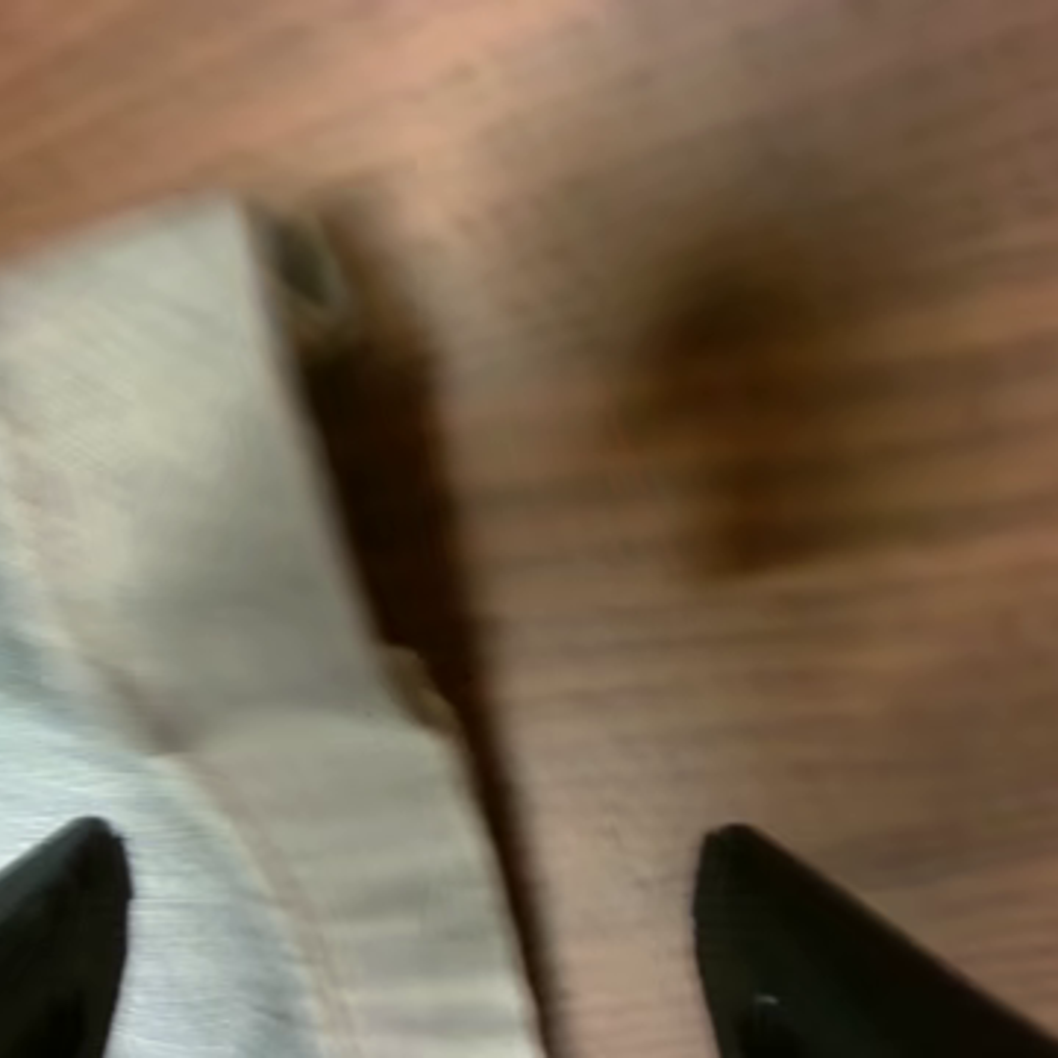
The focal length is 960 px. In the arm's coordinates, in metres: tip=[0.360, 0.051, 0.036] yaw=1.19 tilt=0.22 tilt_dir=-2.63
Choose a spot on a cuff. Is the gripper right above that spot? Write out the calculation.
Cuff: pixel (154, 504)
Spot straight below the gripper: (463, 678)
Gap right in the picture ≈ -0.046 m
Gap up in the picture ≈ 0.023 m
Picture right, in the arm's axes = (cos(yaw), sin(yaw)) = (cos(1.19), sin(1.19)) = (0.372, 0.928)
Picture up, in the arm's axes = (-sin(yaw), cos(yaw)) = (-0.928, 0.372)
Move = gap right × picture right + gap up × picture up = -0.046 × (0.372, 0.928) + 0.023 × (-0.928, 0.372) = (-0.038, -0.034) m
Goal = tip + move = (0.360, 0.051) + (-0.038, -0.034) = (0.322, 0.017) m
Distance to move = √((-0.038)² + (-0.034)²) = 0.051 m
Lined up (within 0.02 m)? 0.051 ≥ 0.02, so no
